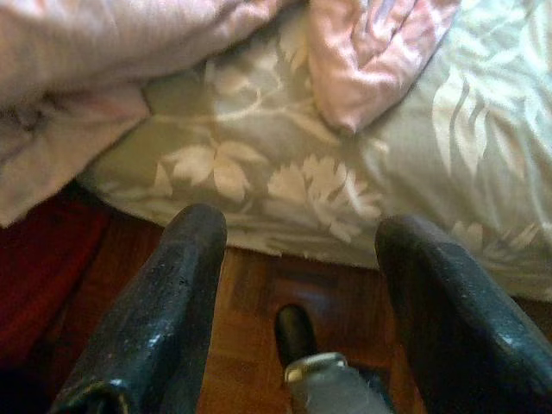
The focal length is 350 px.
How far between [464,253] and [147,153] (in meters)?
0.266

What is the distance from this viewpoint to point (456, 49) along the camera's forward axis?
27.6 cm

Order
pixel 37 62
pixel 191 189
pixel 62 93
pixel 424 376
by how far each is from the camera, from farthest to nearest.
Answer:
pixel 191 189, pixel 62 93, pixel 37 62, pixel 424 376

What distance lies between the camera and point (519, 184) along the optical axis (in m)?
0.272

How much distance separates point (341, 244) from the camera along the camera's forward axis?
1.171 ft

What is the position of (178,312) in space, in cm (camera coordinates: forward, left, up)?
(5.9, 1.6, -1.8)

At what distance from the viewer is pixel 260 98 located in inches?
10.64

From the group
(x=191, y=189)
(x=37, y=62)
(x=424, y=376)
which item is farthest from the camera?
(x=191, y=189)

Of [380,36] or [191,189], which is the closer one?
[380,36]

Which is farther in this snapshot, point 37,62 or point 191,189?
point 191,189

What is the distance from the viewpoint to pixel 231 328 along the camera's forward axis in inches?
25.83

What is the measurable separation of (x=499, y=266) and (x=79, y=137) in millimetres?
419

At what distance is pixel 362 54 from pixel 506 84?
0.129 m

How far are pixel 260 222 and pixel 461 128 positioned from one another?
195 millimetres

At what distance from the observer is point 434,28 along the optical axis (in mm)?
257

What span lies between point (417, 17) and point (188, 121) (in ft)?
0.623

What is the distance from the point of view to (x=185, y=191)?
0.304m

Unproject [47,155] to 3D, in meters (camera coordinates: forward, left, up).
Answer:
(0.274, 0.180, 0.041)

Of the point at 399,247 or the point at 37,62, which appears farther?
the point at 37,62

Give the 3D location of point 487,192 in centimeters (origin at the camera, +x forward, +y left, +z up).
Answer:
(27.5, -17.3, 1.2)

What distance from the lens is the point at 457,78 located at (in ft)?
0.893

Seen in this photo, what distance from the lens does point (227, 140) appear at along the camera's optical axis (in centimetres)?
27.8

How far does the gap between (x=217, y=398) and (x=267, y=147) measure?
1.801ft
